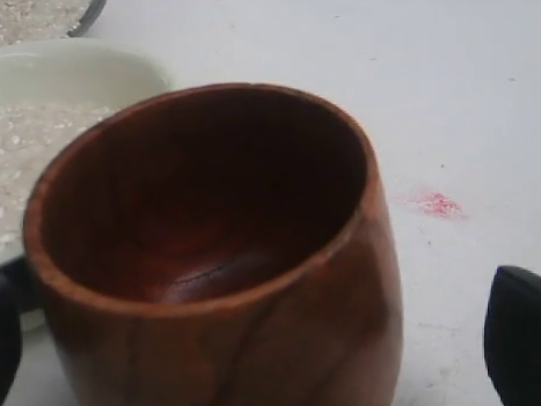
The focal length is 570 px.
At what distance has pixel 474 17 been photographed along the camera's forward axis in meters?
0.309

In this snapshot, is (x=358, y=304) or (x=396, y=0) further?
(x=396, y=0)

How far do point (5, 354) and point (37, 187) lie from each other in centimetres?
3.5

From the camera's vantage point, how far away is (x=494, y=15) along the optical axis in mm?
309

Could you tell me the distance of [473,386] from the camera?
15.6cm

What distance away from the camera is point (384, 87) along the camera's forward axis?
268mm

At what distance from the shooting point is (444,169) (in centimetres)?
22.0

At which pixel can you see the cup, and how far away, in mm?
(221, 314), 85 mm

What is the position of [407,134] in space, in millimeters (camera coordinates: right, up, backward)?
(56, 28, -239)

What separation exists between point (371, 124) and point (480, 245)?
0.078m

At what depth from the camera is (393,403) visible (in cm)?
15.4

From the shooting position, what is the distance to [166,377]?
9.2 cm

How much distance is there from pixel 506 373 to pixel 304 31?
0.242m

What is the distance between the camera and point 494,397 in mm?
153

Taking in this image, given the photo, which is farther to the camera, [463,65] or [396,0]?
[396,0]

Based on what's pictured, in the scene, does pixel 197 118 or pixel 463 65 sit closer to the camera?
pixel 197 118

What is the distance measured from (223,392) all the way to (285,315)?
1.7cm

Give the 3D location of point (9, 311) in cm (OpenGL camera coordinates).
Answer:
(-5.4, -2.3, -11.8)
